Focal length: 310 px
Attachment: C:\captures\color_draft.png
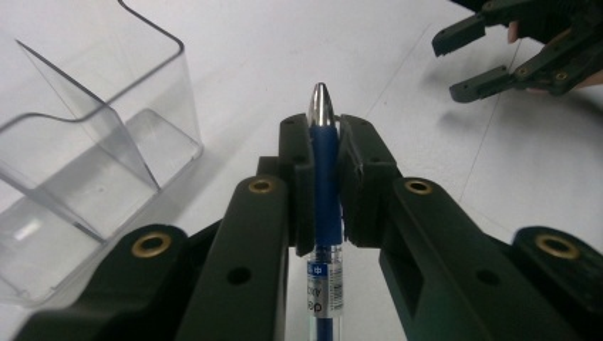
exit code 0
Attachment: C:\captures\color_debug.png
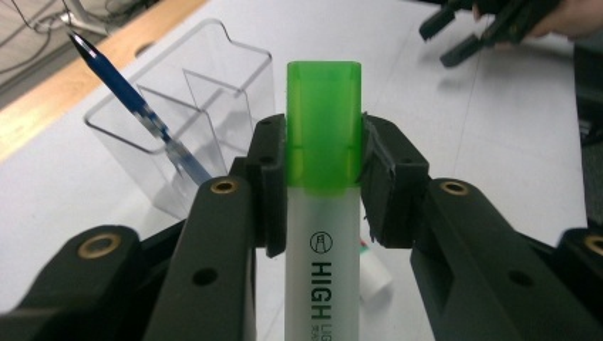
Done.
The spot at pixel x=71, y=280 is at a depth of 52 millimetres.
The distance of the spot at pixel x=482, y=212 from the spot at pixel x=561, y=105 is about 368 millimetres.
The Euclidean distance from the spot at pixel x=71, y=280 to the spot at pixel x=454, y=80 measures 399 millimetres.
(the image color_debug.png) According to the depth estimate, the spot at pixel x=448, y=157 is 293 millimetres from the camera.
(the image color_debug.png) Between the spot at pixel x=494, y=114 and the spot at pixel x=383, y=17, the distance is 216 millimetres.
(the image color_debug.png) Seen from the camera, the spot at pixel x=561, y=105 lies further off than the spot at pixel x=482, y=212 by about 265 millimetres.
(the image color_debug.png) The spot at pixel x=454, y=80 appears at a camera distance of 361 millimetres.
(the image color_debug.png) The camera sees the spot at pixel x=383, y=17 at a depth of 443 millimetres.
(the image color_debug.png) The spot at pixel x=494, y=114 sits 328 millimetres from the camera.
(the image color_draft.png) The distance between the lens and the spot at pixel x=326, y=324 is 95 millimetres.
